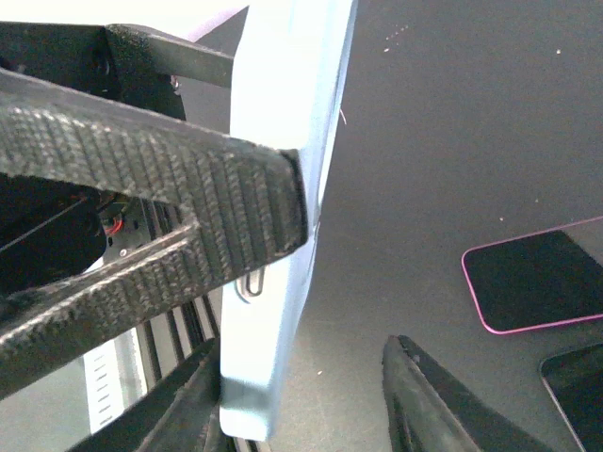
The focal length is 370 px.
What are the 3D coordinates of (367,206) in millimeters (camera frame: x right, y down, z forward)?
(69, -20, 363)

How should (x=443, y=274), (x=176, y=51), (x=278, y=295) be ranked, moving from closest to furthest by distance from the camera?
(x=278, y=295) → (x=176, y=51) → (x=443, y=274)

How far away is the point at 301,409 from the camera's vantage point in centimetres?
30.4

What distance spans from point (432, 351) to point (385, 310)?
0.160 feet

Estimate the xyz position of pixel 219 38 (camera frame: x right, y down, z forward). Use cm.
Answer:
(-12.8, -30.7, 59.4)

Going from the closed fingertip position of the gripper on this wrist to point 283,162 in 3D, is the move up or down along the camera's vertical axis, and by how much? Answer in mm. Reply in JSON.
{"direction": "up", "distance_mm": 43}

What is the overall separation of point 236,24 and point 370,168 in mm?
386

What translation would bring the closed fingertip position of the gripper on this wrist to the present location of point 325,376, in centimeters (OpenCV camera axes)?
(2.1, 9.2, 21.3)

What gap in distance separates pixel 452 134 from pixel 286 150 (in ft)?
1.159

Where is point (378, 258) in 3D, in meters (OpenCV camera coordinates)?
(0.073, 0.028, 0.336)

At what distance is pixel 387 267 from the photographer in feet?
1.081

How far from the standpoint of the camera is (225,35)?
23.26 inches

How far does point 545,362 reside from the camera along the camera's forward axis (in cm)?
25.6

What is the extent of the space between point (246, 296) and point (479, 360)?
0.873 feet

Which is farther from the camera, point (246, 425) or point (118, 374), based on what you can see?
point (118, 374)

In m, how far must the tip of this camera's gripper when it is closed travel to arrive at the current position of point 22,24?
0.118

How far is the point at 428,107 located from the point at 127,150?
39.2 cm

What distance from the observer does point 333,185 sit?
0.389 meters

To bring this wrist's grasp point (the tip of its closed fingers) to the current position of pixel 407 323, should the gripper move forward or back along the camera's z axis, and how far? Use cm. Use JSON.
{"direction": "forward", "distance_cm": 20.7}

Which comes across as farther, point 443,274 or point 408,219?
point 408,219

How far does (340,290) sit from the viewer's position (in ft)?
1.103

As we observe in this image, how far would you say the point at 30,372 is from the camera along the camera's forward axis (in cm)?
6.2

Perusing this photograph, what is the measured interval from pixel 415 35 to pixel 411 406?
46.7 centimetres

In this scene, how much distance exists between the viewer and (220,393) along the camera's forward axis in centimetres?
8.2

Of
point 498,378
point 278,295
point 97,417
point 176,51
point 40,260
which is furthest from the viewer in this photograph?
point 97,417

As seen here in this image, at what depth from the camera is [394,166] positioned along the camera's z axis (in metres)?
0.372

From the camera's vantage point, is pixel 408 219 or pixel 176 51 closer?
pixel 176 51
